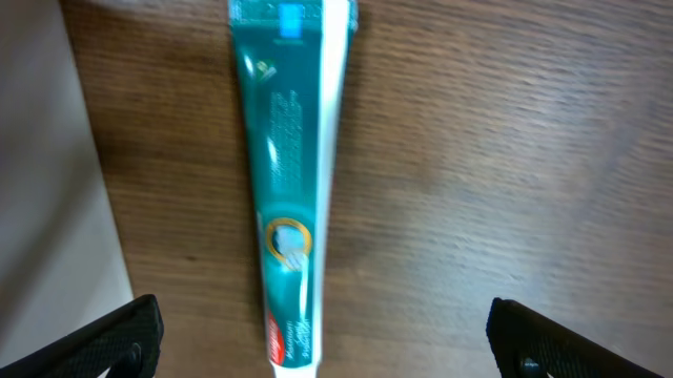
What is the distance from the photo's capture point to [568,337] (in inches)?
2.67

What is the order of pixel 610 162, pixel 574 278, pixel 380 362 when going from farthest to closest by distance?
pixel 380 362 → pixel 574 278 → pixel 610 162

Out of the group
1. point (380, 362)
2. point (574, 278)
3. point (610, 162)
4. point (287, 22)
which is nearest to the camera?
point (287, 22)

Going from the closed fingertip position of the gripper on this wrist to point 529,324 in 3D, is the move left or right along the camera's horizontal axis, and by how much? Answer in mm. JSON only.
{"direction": "right", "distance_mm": 45}

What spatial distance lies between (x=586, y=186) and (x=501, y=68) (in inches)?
2.13

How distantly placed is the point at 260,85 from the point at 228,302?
0.093 metres

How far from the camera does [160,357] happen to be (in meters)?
0.157

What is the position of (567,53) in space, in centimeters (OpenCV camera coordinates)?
(6.9, -4.0, 10.0)

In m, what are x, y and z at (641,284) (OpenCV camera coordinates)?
(0.124, 0.039, 0.136)

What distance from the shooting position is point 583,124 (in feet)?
0.356

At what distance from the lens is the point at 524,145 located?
0.367 ft

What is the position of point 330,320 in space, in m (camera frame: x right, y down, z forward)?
(-0.001, 0.057, 0.146)

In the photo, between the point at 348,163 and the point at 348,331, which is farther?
the point at 348,331

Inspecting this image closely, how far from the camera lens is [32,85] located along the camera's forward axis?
90mm

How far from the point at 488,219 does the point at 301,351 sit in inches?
3.29

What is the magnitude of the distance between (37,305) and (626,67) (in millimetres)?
184

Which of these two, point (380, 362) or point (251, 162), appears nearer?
point (251, 162)

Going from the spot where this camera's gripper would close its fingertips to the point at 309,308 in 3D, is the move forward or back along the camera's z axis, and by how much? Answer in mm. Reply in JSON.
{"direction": "forward", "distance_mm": 23}

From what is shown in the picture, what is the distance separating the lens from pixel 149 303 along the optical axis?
8.8 centimetres

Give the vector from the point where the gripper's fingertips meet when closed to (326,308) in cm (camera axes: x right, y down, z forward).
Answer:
(-0.3, 1.6, 4.8)

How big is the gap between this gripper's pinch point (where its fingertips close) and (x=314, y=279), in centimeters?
2.2

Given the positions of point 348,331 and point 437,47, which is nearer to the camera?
point 437,47

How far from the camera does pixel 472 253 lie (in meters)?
0.131

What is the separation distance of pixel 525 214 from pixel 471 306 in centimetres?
4.5

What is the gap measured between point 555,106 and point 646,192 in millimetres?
50

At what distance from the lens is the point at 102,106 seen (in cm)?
10.8

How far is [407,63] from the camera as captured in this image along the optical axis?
0.332 ft
